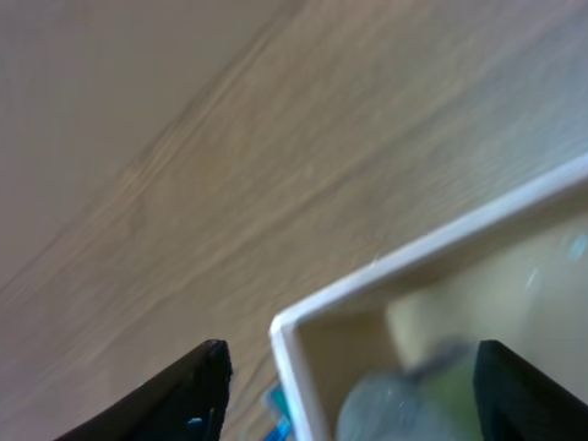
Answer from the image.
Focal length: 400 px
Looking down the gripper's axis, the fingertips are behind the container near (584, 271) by 0.099 meters.
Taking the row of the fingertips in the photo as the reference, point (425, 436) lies below it.
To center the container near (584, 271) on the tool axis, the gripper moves 0.120 meters right and 0.035 meters down.
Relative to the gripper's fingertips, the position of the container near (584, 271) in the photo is higher.
